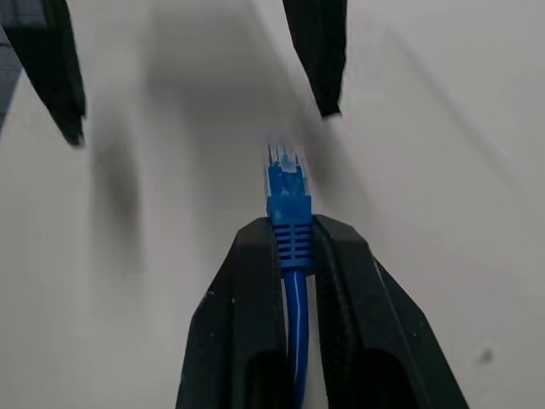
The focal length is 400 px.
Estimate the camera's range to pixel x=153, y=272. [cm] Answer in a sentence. In this image, the depth of pixel x=153, y=272 is roughly 13.5 cm.
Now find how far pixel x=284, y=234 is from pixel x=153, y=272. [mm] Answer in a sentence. The estimated distance from pixel x=284, y=234 to pixel x=153, y=272 is 61 mm.
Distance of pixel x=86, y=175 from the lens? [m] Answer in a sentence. In this image, the depth of pixel x=86, y=175 is roughly 0.153 m.
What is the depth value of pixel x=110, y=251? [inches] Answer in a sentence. Pixel x=110, y=251 lies at roughly 5.4 in from the camera.
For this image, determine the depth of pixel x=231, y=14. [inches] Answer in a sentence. The distance from the camera to pixel x=231, y=14 is 8.8 in.
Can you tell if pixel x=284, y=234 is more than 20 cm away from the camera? No
